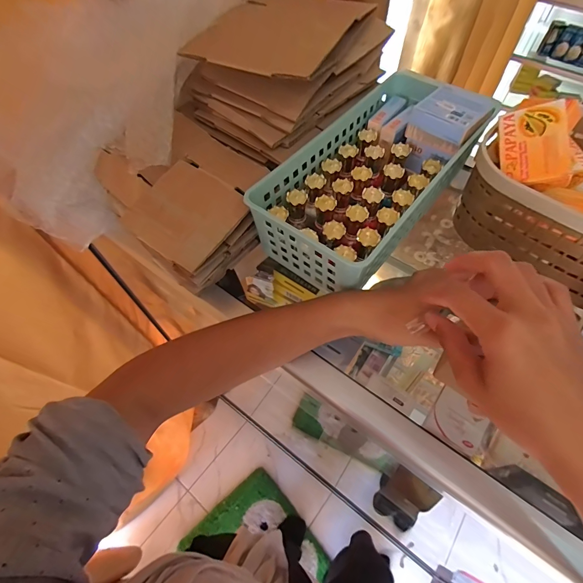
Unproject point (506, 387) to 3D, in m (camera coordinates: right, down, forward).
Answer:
(0.122, 0.054, 0.190)

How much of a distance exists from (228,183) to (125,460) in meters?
0.260

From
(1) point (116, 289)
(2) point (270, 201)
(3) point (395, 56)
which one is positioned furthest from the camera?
(3) point (395, 56)

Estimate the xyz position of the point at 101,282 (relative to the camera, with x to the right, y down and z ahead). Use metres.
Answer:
(-0.375, -0.018, 0.660)

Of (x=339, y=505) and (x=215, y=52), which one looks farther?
(x=339, y=505)

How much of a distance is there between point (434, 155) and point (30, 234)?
1.762 ft

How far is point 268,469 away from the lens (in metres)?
1.210

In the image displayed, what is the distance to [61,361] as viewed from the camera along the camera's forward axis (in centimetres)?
58.8

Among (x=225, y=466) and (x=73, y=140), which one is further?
(x=225, y=466)

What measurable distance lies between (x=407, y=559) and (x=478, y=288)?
3.926 feet

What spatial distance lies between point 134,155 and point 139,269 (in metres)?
0.414

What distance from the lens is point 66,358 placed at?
1.943 ft

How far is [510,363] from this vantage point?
18.7 centimetres

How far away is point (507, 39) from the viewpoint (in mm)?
1060

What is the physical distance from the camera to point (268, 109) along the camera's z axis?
380 millimetres

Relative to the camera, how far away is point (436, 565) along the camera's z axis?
104.1 centimetres

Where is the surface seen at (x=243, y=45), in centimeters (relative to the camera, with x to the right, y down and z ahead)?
(-5.3, -27.3, 37.2)

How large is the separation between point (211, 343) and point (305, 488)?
1.097 m

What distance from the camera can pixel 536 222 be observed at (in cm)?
30.4

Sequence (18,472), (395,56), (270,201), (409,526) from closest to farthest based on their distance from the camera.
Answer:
(18,472) → (270,201) → (395,56) → (409,526)

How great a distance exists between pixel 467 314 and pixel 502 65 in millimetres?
1434

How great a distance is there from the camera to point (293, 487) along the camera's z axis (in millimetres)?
1177

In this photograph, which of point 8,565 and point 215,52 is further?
point 215,52
